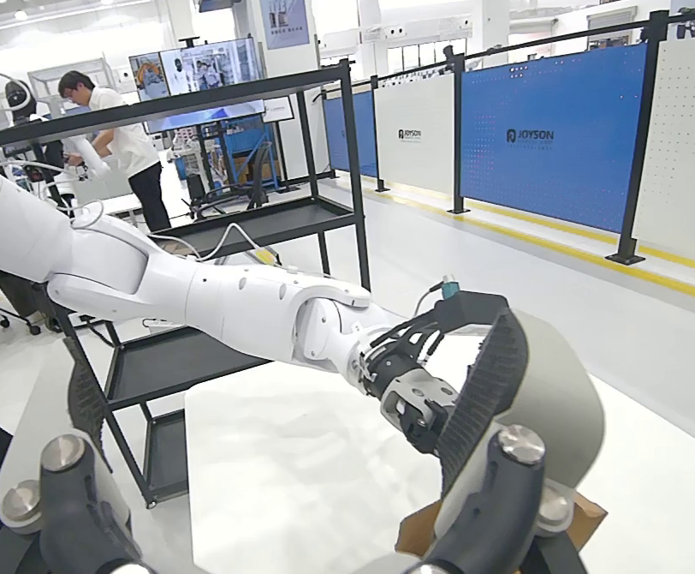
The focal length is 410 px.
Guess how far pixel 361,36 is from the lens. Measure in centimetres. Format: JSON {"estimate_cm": 573.2}
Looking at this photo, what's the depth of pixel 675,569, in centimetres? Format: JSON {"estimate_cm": 38.5}
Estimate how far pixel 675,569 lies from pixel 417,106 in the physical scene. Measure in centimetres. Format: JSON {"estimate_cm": 268.4}
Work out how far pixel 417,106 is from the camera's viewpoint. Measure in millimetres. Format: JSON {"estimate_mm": 2676}
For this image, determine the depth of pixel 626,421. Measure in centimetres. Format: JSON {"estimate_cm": 53.9}
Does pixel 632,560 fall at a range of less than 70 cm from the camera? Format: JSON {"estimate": true}
